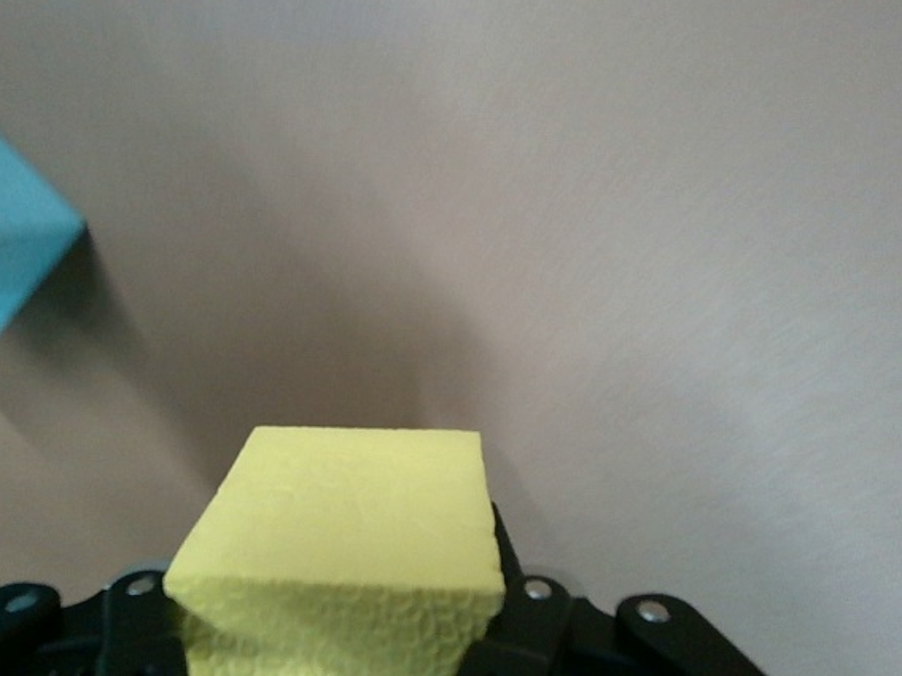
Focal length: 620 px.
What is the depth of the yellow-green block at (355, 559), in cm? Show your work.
Physical span ≈ 5.9 cm
Edge pixels: (175, 559), (498, 559)
Span in pixels = 498 - 175 = 323 px
Depth = focal length * physical span / span in pixels = 620 * 5.9 / 323 = 11.3 cm
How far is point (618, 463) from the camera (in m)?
0.189
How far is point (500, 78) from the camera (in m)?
0.169
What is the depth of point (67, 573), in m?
0.227
